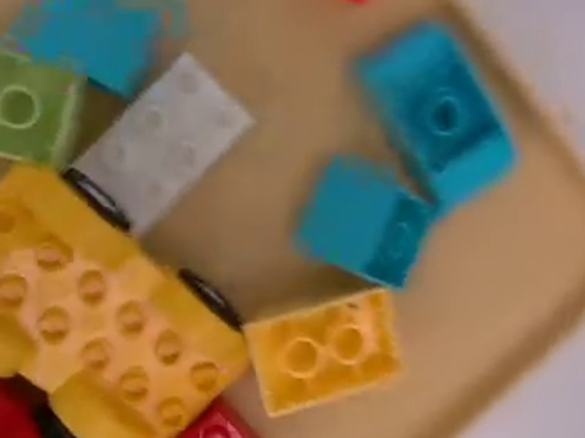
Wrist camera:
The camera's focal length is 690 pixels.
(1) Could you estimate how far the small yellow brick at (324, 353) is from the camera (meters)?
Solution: Approx. 0.230 meters.
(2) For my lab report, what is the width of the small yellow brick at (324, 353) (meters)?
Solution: Approx. 0.032 meters.
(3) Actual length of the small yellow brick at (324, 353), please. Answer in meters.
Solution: Approx. 0.048 meters.
